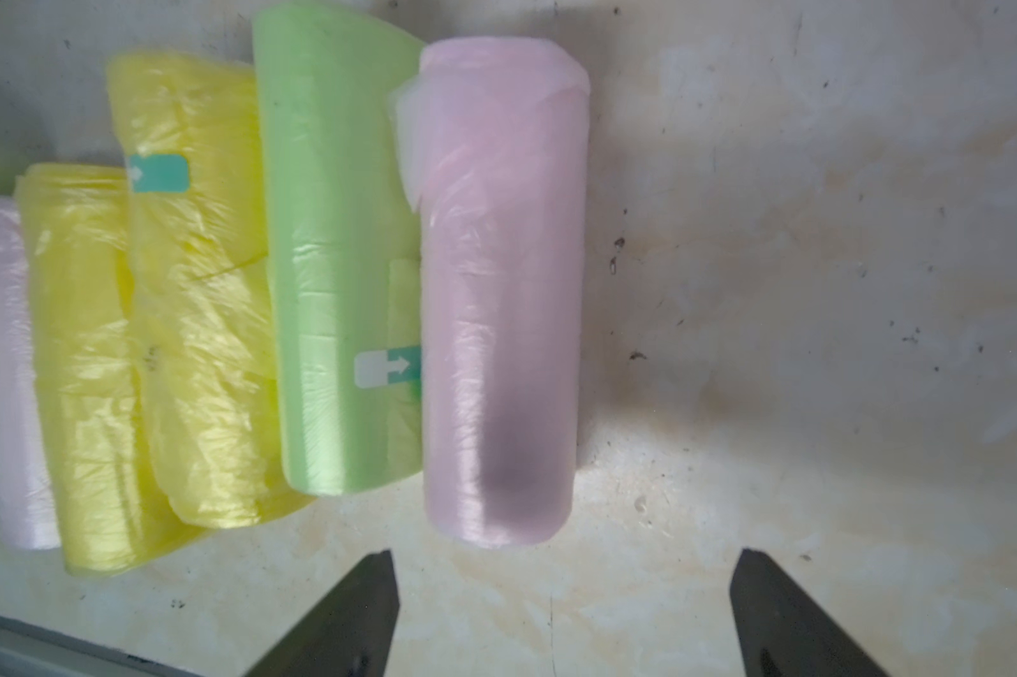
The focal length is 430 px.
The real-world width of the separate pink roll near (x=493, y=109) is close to 44 millimeters.
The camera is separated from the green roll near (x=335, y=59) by 110 millimeters.
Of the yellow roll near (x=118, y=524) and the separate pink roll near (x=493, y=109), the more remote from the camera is the yellow roll.
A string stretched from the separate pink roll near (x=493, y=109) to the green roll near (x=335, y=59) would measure 43 millimeters.
